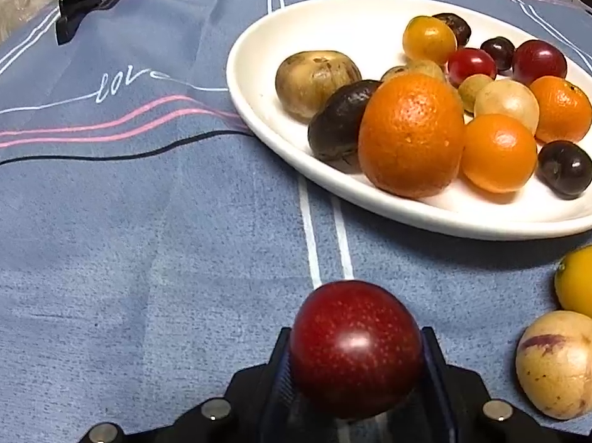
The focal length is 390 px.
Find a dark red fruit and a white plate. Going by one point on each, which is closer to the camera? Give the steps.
Dark red fruit: pixel (356, 357), depth ≈ 9.3 cm
White plate: pixel (363, 26), depth ≈ 27.2 cm
Depths: 9.3 < 27.2
Closer to the camera: dark red fruit
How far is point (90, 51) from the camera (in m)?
0.26
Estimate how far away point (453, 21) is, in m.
0.27
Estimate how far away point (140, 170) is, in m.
0.18
